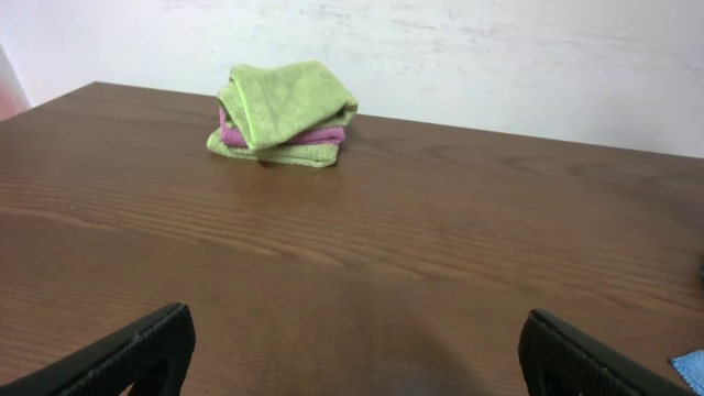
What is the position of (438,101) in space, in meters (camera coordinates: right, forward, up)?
(0.145, 0.623, 0.169)

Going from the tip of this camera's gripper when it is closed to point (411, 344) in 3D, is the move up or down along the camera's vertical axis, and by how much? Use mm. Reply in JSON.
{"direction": "down", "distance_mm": 77}

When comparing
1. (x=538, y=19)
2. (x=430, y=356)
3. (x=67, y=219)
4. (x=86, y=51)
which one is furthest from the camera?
(x=86, y=51)

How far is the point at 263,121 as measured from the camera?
41.6cm

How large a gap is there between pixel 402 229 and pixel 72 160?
41.7 centimetres

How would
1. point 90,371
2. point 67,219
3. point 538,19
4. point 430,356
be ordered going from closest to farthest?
point 90,371, point 430,356, point 67,219, point 538,19

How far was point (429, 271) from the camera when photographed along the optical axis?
33.5cm

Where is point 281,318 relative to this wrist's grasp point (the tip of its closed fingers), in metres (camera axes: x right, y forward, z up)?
(-0.057, 0.186, -0.061)

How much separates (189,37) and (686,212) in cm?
78.9

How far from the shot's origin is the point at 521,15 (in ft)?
1.772

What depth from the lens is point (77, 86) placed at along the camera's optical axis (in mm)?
697

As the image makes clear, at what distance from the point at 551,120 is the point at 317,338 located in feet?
1.833

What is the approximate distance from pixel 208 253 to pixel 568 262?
1.158ft

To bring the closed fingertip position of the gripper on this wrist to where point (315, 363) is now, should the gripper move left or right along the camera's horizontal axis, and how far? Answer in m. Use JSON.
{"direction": "left", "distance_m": 0.027}

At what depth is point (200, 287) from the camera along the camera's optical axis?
0.980 feet

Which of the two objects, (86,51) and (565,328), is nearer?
(565,328)

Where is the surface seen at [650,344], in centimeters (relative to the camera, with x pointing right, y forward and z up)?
(23.9, 28.6, -11.8)

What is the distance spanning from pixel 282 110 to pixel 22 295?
0.297m

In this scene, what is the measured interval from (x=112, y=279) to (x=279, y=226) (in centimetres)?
15.1

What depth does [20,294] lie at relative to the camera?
0.920 feet

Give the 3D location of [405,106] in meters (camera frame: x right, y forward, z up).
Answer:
(0.089, 0.636, 0.165)

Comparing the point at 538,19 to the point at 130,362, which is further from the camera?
the point at 538,19

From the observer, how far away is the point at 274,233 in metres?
0.360

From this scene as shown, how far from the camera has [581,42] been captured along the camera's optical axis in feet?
1.796

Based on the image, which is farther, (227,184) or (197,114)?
(197,114)

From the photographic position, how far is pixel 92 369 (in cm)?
6.1

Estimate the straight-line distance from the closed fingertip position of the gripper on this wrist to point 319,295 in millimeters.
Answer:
215
